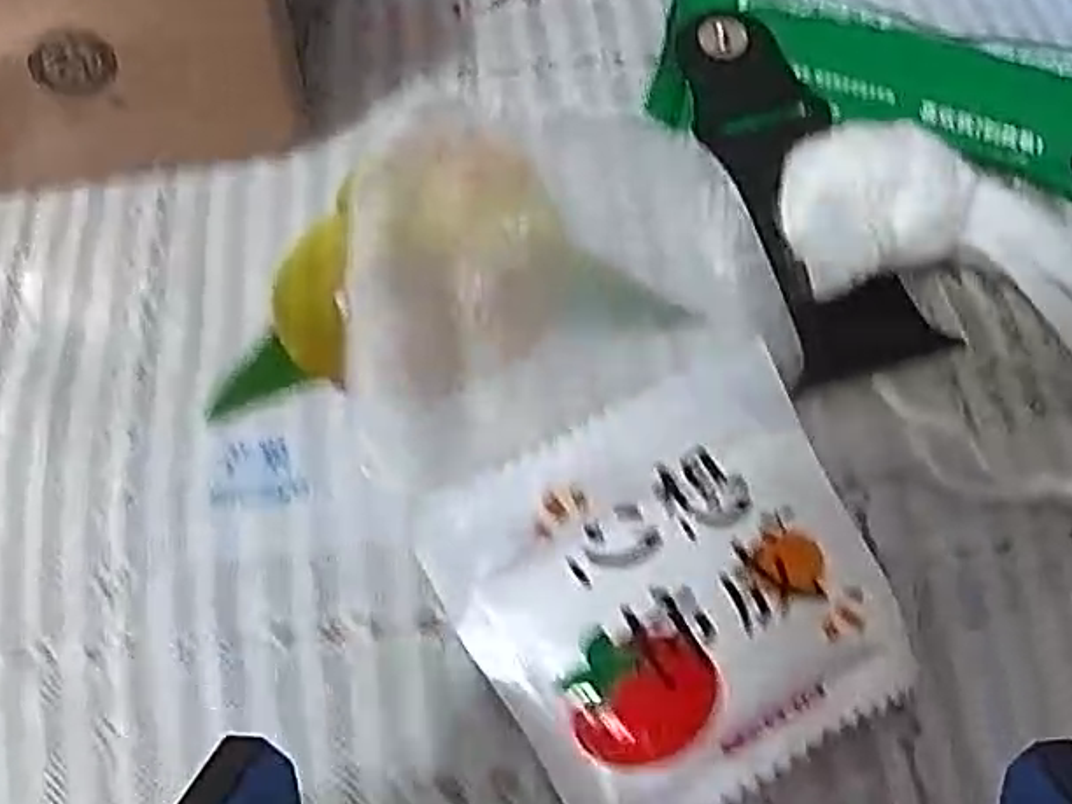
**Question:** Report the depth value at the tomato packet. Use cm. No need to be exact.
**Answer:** Roughly 16 cm from the viewpoint.

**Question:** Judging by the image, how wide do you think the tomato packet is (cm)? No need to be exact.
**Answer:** The tomato packet: about 6 cm.

